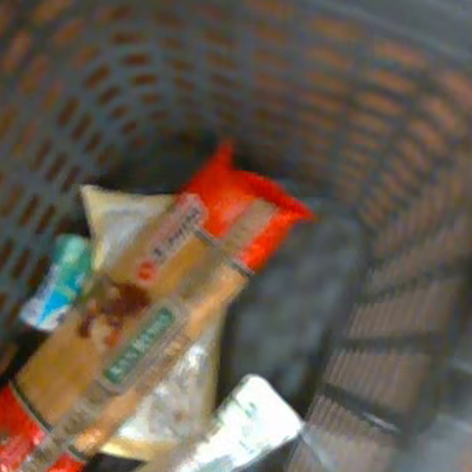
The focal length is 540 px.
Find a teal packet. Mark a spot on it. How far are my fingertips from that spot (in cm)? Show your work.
Where the fingertips would meet: pixel (236, 421), depth ~ 9.5 cm
Teal packet: pixel (48, 305), depth ~ 40.1 cm
Forward = object depth - fingertip depth = 40.1 - 9.5 = 30.6 cm
Right of the fingertips ~ -14.3 cm
Down from the fingertips ~ 2.2 cm
Total distance = sqrt(forward**2 + right**2 + down**2) = sqrt(30.6**2 + (-14.3)**2 + 2.2**2) = 33.8 cm
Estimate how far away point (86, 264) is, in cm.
41.4
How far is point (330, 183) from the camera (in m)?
0.421
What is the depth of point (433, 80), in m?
0.254
